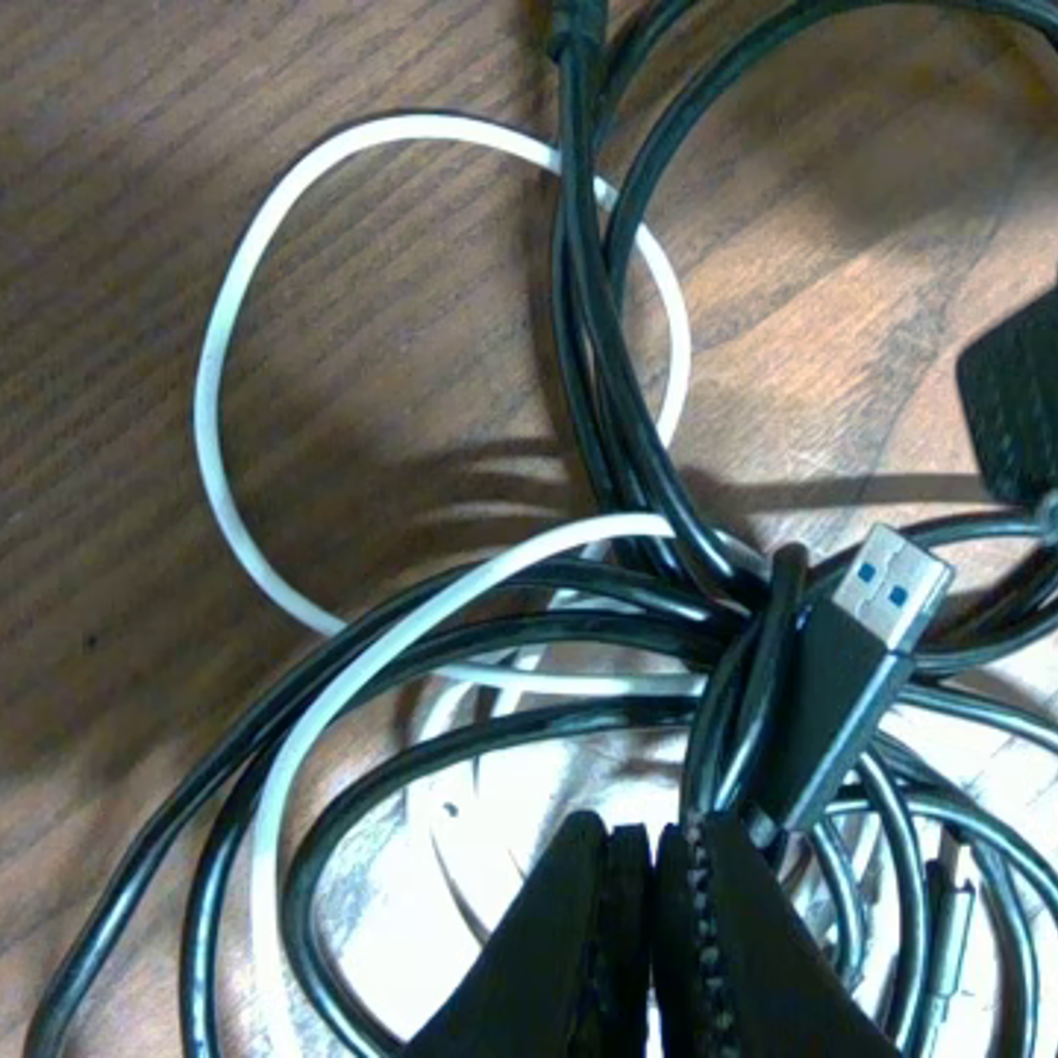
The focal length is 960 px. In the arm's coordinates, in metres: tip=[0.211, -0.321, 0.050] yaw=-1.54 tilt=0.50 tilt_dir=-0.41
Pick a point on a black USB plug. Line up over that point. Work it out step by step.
Black USB plug: pixel (865, 627)
Where the gripper would land: (572, 753)
Offset right in the picture ≈ 0.035 m
Offset up in the picture ≈ 0.021 m
Picture right, in the arm's axes = (cos(yaw), sin(yaw)) = (cos(-1.54), sin(-1.54)) = (0.031, -1.000)
Picture up, in the arm's axes = (-sin(yaw), cos(yaw)) = (1.000, 0.031)
Move = offset right · picture right + offset up · picture up = 0.035 · (0.031, -1.000) + 0.021 · (1.000, 0.031) = (0.022, -0.034) m
Goal = tip + move = (0.211, -0.321) + (0.022, -0.034) = (0.233, -0.355) m
Length of the move = √(0.022² + (-0.034)²) = 0.040 m
Lined up before the move (within 0.02 m)? 0.040 ≥ 0.02, so no
